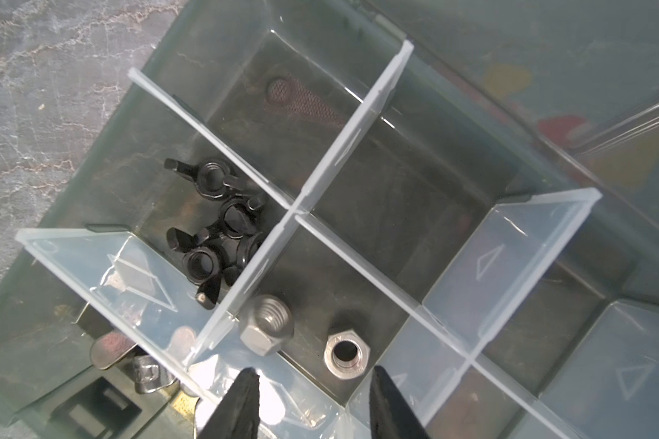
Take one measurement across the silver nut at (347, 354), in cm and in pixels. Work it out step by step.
Actual span ~ 2.3 cm
Edges: (324, 362), (369, 347)
Apparent span = sqrt((369 - 324)**2 + (362 - 347)**2) = 47 px
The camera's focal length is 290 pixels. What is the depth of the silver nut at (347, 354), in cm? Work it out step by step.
Distance from the camera = focal length * actual span / apparent span = 290 * 2.3 / 47 = 14.2 cm
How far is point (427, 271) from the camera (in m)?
0.146
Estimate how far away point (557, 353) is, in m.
0.144
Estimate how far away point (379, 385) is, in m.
0.084
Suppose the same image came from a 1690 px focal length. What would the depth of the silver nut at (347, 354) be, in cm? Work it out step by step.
Distance from the camera = focal length * actual span / apparent span = 1690 * 2.3 / 47 = 82.7 cm
